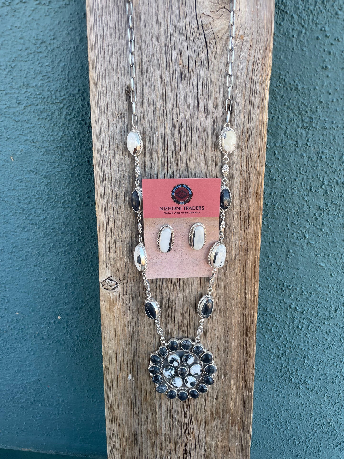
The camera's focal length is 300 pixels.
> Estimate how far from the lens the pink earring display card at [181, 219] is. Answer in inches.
10.1 inches
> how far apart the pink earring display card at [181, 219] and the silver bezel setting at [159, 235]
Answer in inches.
0.9 inches
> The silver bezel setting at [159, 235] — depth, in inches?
10.0 inches
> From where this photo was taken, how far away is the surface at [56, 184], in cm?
31.6 centimeters
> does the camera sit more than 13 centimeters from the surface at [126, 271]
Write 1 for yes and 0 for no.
1
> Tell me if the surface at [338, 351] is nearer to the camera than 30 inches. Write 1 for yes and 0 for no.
1
